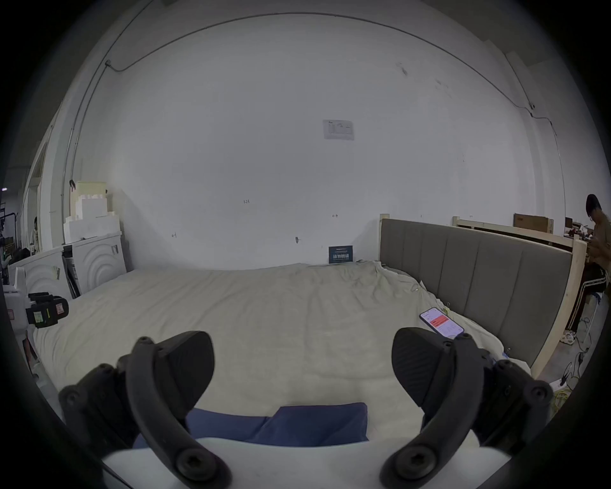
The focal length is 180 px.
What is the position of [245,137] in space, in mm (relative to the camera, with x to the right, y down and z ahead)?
(-428, -766, 1100)

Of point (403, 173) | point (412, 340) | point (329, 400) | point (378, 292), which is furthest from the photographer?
point (403, 173)

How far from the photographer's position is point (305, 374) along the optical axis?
0.361m

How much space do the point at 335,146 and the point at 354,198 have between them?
398 millimetres

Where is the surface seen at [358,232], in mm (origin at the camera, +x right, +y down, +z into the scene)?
(377, -87, 1266)

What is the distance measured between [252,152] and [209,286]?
3.009ft

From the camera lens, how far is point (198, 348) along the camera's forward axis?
0.229 feet

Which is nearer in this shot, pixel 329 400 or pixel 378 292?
pixel 329 400

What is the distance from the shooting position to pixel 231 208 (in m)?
1.188

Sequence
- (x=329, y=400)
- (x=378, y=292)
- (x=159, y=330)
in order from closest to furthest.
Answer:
1. (x=329, y=400)
2. (x=159, y=330)
3. (x=378, y=292)

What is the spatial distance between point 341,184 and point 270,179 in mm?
486

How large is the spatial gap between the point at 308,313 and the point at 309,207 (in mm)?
779

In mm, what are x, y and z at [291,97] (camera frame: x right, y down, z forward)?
(-103, -1094, 1053)

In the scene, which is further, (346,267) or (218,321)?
(346,267)

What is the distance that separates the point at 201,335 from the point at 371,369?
0.434 metres

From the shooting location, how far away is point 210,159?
111.1cm

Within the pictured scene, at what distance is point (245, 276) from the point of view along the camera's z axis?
3.423 feet

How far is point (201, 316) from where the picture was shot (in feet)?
1.891

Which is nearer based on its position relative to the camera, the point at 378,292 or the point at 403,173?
the point at 378,292

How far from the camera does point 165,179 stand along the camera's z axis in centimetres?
110.8

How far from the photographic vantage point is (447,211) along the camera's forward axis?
1.276 meters

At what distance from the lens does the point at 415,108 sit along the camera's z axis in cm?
108.6
